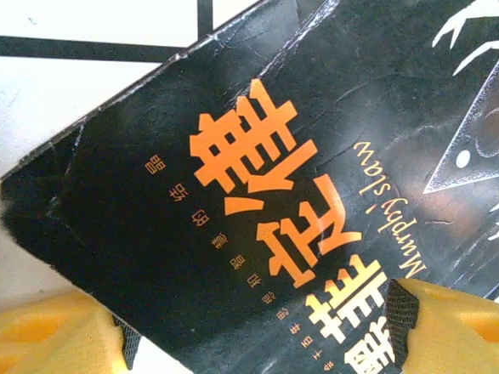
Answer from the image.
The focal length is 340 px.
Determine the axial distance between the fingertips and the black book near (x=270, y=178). I'd say 0.7 centimetres.
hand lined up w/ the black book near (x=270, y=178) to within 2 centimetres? no
